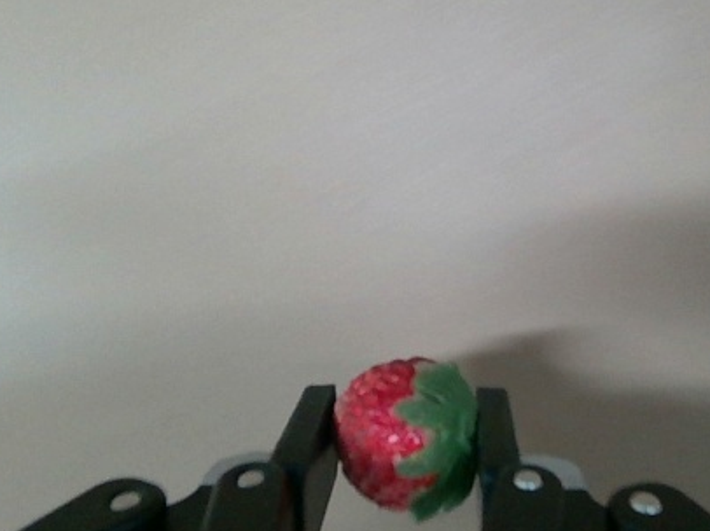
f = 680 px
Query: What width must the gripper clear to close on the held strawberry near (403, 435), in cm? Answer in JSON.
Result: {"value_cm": 2.7}
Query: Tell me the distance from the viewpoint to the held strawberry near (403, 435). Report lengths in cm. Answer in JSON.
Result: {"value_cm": 12.4}
